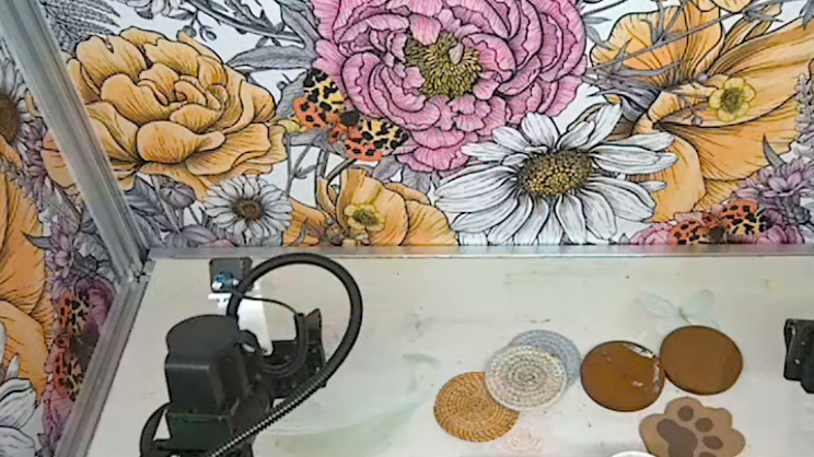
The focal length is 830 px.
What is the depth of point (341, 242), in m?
1.29
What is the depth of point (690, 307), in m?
1.21
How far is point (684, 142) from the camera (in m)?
1.14
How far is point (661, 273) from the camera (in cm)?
123.8
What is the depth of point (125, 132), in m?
1.12
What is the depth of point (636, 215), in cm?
125.0
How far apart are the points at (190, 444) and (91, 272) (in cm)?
63.6
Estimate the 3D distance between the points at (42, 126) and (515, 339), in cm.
66.7
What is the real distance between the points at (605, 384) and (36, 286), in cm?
73.1
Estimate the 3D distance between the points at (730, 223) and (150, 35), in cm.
84.2
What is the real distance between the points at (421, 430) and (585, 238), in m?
0.43
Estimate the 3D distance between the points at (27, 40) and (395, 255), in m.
0.55
